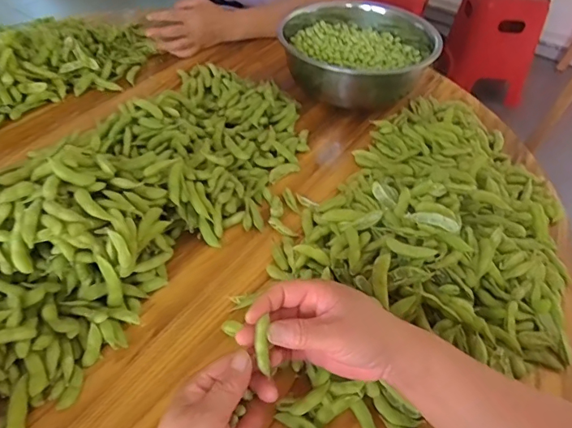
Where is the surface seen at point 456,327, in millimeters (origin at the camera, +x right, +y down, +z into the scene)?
(164, 109, 429)

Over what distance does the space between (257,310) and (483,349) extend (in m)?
0.232

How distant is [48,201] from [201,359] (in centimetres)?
20.6

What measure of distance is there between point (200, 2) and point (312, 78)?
0.971ft

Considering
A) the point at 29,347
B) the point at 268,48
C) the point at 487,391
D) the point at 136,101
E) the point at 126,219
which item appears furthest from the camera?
the point at 268,48

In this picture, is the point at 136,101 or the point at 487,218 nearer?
the point at 487,218

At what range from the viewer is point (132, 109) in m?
0.644

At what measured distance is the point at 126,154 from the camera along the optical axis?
0.624 metres

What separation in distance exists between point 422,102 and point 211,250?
1.477 feet

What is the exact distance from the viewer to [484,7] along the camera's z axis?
2.026m

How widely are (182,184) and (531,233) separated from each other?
1.414 ft

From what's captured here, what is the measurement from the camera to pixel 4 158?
639 millimetres

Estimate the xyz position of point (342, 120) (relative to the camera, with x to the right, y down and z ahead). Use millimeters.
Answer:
(94, -155, 751)

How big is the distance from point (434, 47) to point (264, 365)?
24.17 inches

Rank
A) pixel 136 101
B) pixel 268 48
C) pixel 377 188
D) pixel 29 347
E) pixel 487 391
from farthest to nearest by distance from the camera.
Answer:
1. pixel 268 48
2. pixel 136 101
3. pixel 377 188
4. pixel 29 347
5. pixel 487 391

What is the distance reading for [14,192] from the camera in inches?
17.64

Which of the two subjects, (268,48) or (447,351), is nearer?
(447,351)

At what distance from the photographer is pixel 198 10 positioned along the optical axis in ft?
2.711

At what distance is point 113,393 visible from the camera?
0.411 metres

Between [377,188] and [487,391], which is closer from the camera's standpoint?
[487,391]

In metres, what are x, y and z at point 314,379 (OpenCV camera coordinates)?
(0.026, 0.151, 0.412)

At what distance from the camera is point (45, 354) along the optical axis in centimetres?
40.8

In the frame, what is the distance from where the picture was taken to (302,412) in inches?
15.39
